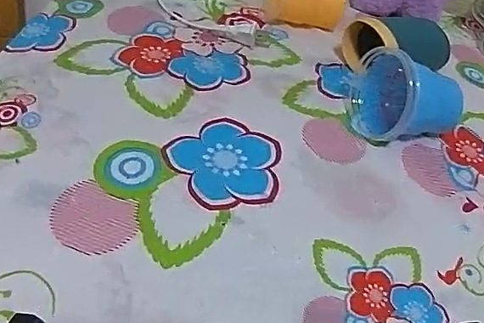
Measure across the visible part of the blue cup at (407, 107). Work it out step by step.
Physical span: about 9.6 cm
Opposite edges: (353, 78), (449, 129)
Apparent span = sqrt((449 - 353)^2 + (129 - 78)^2) = 109 px
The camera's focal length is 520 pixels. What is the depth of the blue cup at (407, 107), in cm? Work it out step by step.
Depth = focal length * physical span / apparent span = 520 * 9.6 / 109 = 45.8 cm
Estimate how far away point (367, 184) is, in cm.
38.5
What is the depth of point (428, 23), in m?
0.512
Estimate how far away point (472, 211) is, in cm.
38.5
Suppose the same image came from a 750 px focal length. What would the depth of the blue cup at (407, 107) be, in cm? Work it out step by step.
Depth = focal length * physical span / apparent span = 750 * 9.6 / 109 = 66.1 cm
